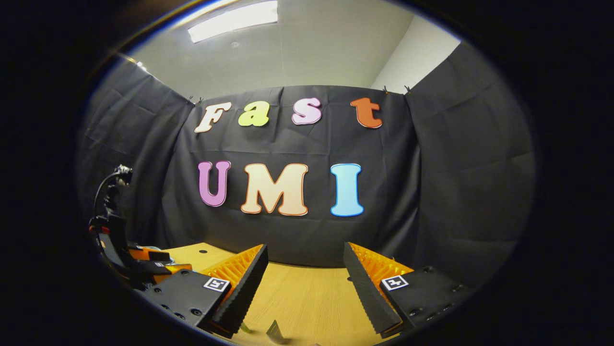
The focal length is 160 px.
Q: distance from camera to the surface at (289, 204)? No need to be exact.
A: ~79 cm.
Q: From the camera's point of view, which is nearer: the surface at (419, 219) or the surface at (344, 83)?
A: The surface at (419, 219).
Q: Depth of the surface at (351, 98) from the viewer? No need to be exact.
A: ~91 cm.
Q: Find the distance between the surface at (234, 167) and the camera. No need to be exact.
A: ~83 cm.
